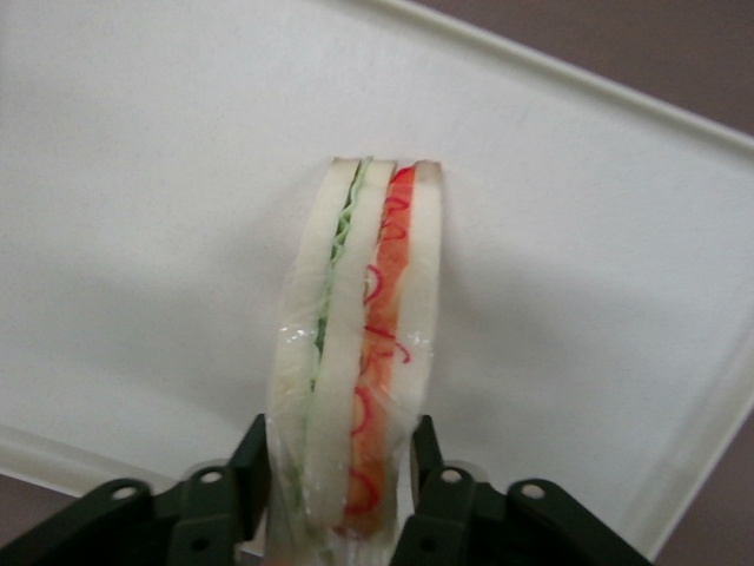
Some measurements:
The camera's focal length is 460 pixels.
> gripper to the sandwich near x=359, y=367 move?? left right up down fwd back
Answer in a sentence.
Go 0.006 meters to the right, 0.032 meters up and 0.019 meters back.
